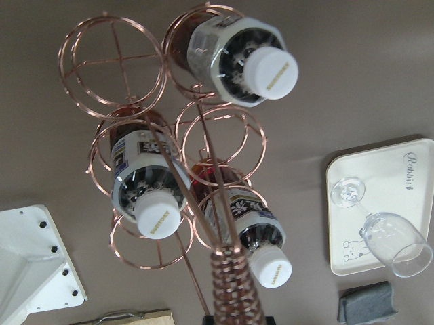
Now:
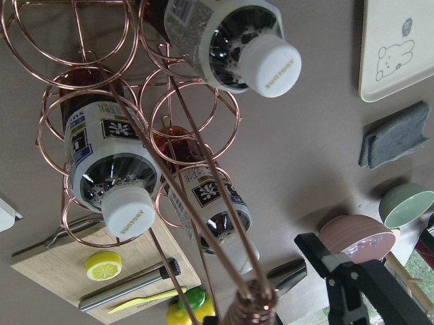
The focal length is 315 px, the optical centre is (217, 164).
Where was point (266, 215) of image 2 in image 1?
out of view
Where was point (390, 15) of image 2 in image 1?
[349, 224]
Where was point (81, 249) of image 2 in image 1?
out of view
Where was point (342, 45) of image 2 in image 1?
[316, 236]
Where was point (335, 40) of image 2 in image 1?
[310, 233]
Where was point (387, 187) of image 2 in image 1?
out of view
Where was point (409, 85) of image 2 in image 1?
[371, 269]
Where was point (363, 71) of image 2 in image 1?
[332, 254]
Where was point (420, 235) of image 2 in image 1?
out of view
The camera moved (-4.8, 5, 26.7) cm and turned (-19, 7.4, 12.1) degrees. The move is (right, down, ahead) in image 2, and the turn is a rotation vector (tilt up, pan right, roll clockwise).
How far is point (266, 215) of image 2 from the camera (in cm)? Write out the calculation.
Match in image 1: out of view, so can't triangulate
Estimated depth ≈ 66.3 cm
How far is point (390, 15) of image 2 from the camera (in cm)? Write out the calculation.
Match in image 1: (349, 224)
Lens distortion: small
Without the rotation = (349, 224) rotated by (19, -7.4, -12.1) degrees = (302, 95)
Disparity in x = 302 − 390 = -88 px
Pixels from centre = 302 − 217 = 85 px
Depth = (focal length × move right − pixels from centre × move ahead) / disparity = (315 × (-4.8) − 85 × 26.7) / (-88) = (-1512 − 2269.5) / (-88) = -3781.5 / (-88) = 43.0 cm
